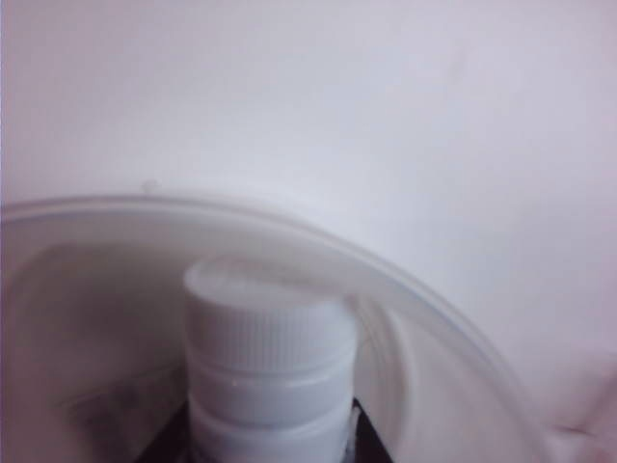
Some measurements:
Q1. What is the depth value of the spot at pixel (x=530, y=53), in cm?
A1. 13.1cm.

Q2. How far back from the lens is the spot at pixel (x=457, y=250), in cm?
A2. 14.3cm.

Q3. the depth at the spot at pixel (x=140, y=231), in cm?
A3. 11.9cm.

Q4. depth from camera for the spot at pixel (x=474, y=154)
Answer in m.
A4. 0.136m.

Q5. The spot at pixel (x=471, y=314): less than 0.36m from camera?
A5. Yes.

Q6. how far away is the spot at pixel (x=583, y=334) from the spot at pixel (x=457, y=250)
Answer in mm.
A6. 59mm.

